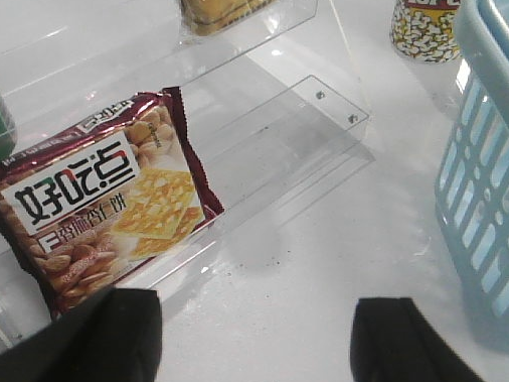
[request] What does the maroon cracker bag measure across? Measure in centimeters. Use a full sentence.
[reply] The breadth of the maroon cracker bag is about 13.5 cm.
